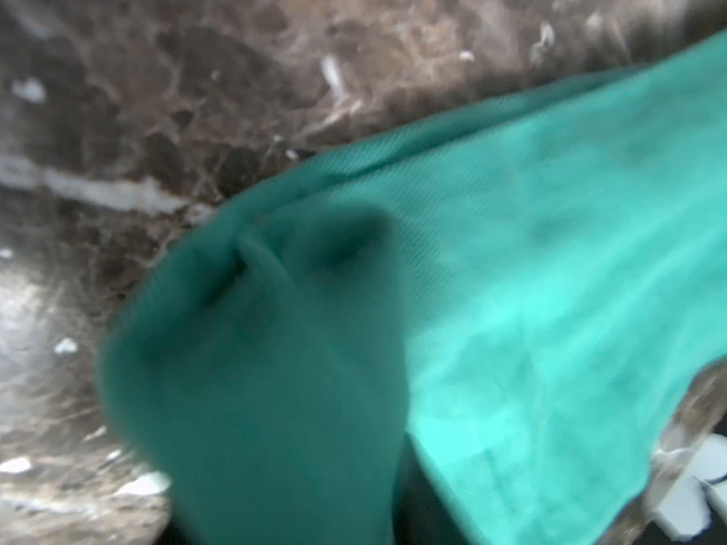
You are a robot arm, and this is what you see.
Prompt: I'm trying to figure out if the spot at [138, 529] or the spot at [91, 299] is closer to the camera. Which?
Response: the spot at [91, 299]

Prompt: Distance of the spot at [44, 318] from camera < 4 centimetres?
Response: no

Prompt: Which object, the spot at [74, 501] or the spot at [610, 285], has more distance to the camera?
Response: the spot at [610, 285]

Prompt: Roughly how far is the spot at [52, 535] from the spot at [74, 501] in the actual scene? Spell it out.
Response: one centimetre

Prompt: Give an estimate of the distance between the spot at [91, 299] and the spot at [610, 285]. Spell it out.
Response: eighteen centimetres

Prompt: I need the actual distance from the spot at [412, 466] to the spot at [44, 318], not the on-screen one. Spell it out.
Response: nine centimetres

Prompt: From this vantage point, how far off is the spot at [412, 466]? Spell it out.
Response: eight centimetres

